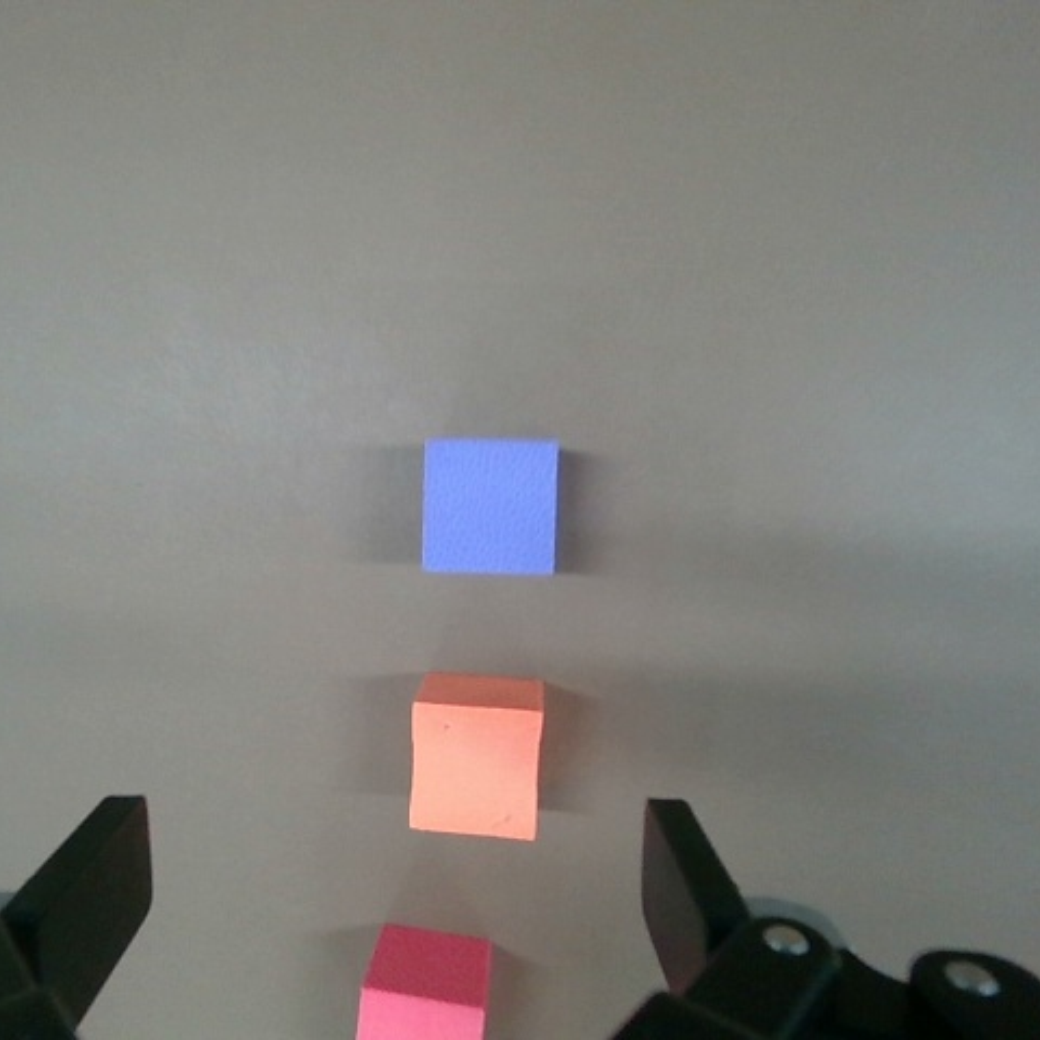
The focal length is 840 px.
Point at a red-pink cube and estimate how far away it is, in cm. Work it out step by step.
Pixel: (425, 982)
Edges: (364, 981), (487, 992)
Apparent size = √((487 − 364)² + (992 − 981)²) = 123 px
Real size ≈ 6.1 cm
Depth = focal length × real size / apparent size = 840 × 6.1 / 123 = 41.7 cm
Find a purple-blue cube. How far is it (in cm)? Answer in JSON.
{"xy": [490, 505], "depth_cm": 37.9}
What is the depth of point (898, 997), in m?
0.101
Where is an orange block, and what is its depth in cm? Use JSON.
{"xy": [475, 750], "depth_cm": 39.1}
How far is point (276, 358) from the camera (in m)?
0.442
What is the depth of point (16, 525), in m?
0.462
